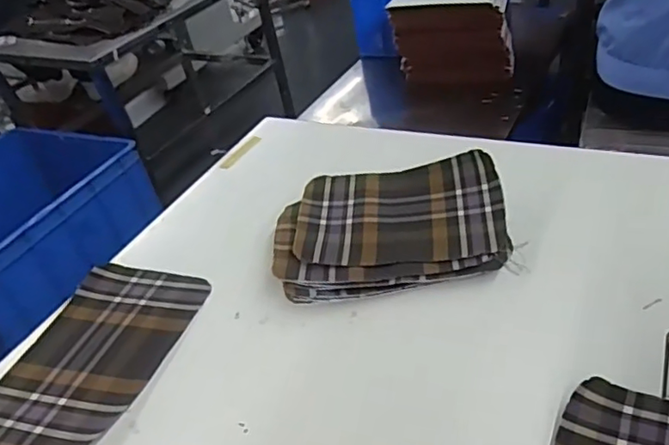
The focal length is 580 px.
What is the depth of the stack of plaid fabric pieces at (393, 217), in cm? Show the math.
Edges: (272, 248), (504, 209)
Physical size ≈ 22.7 cm
Apparent size = sqrt((504 - 272)^2 + (248 - 209)^2) = 235 px
Depth = focal length * physical size / apparent size = 580 * 22.7 / 235 = 56.0 cm
